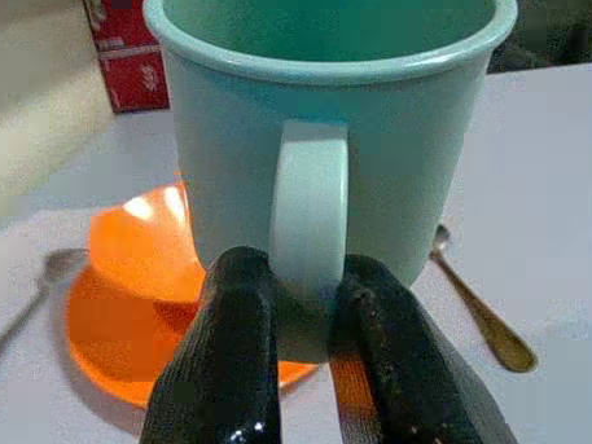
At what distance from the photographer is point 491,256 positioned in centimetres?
40.1

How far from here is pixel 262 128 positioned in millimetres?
98

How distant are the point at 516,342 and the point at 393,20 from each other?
0.236 metres

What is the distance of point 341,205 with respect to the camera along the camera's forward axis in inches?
3.36

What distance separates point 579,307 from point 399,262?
261mm

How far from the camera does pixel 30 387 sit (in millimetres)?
315

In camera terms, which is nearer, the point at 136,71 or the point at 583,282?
the point at 583,282

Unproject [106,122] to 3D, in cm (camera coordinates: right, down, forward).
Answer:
(-35.3, -18.5, 96.1)

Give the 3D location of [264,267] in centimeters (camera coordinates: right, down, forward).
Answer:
(-0.5, 0.8, 8.9)

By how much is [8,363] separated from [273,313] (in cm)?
33.2

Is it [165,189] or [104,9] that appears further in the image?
[104,9]

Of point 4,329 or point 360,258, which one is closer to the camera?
point 360,258

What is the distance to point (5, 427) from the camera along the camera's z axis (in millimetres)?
288

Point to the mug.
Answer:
(330, 121)

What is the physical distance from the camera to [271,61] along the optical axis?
91 mm

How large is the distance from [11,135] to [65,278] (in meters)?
0.356

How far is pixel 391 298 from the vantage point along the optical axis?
76 millimetres

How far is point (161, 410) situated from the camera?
62 mm
